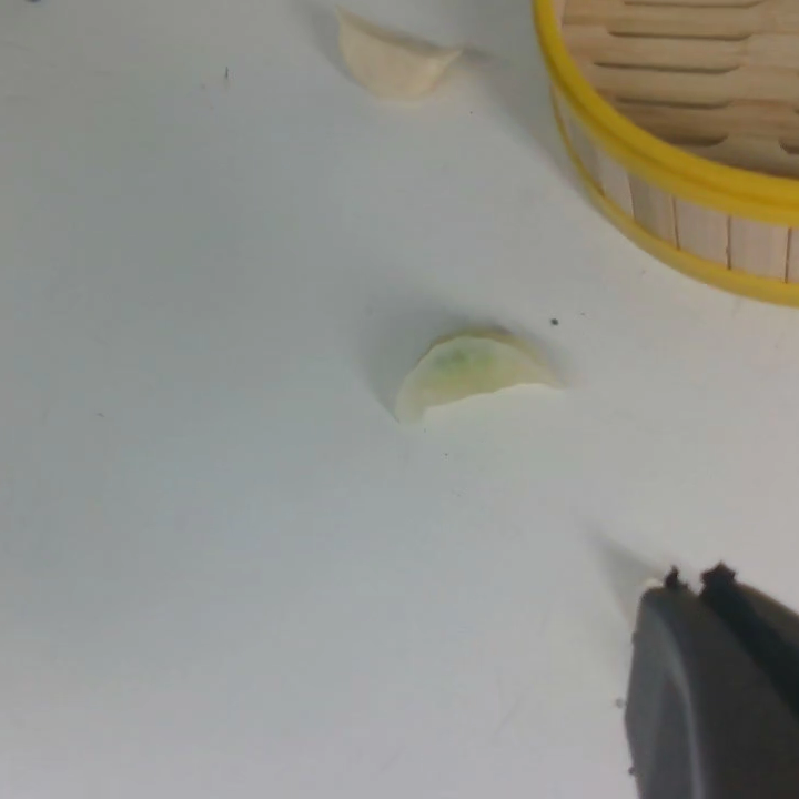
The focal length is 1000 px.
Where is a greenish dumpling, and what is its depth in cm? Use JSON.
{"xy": [475, 374], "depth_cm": 37.5}
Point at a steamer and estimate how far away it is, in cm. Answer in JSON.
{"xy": [748, 189], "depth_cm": 30.3}
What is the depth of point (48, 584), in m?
0.426
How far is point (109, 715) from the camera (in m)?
0.392
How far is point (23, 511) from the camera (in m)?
0.444
